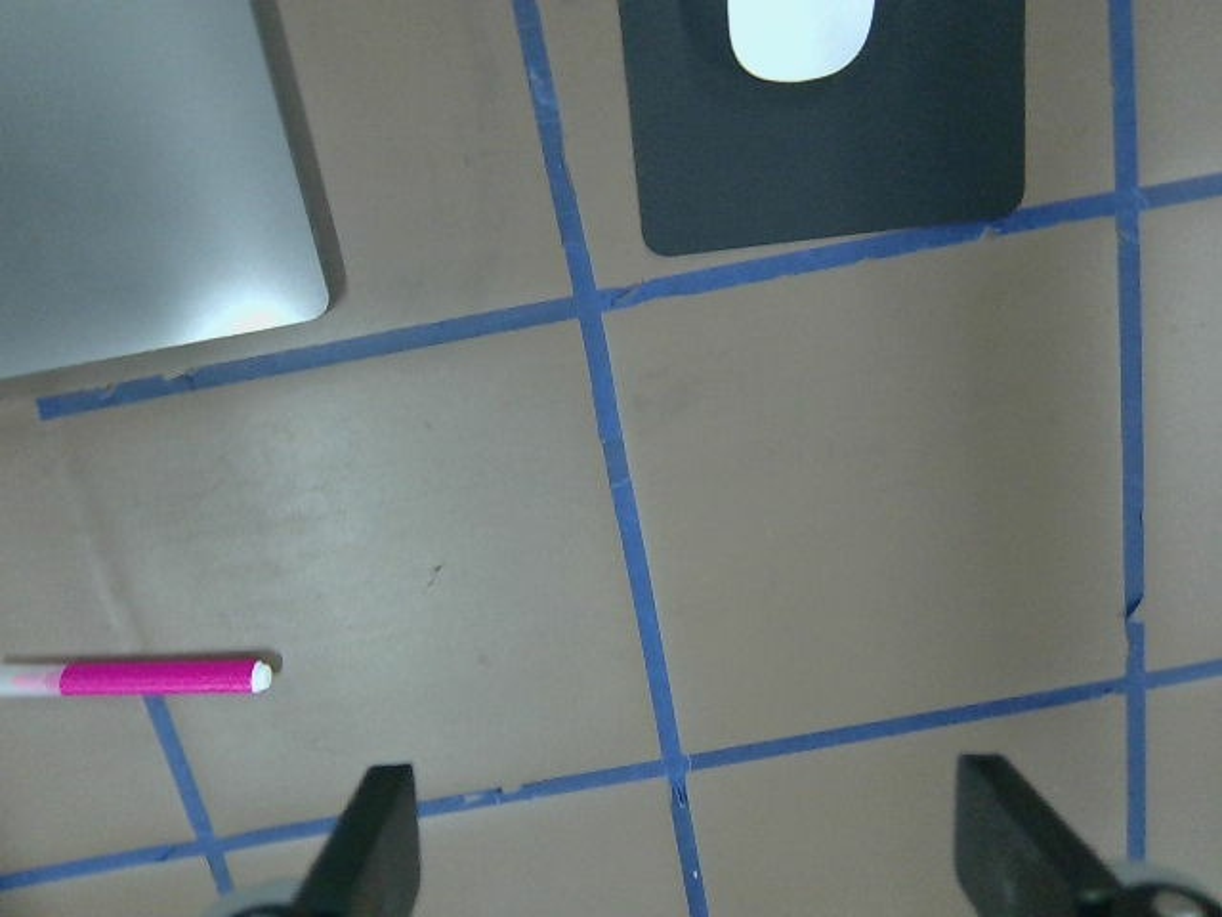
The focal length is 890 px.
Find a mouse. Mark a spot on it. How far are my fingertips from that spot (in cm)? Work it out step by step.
Where the fingertips would meet: at (680, 778), depth ≈ 16.0 cm
Mouse: at (802, 33), depth ≈ 34.9 cm
Forward = object depth - fingertip depth = 34.9 - 16.0 = 18.9 cm
Right of the fingertips ≈ 6.2 cm
Down from the fingertips ≈ -22.5 cm
Straight-line distance = √(forward² + right² + down²) = √(18.9² + 6.2² + (-22.5)²) = 30.0 cm
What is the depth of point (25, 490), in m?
0.407
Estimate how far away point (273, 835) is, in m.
0.463
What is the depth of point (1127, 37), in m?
0.365
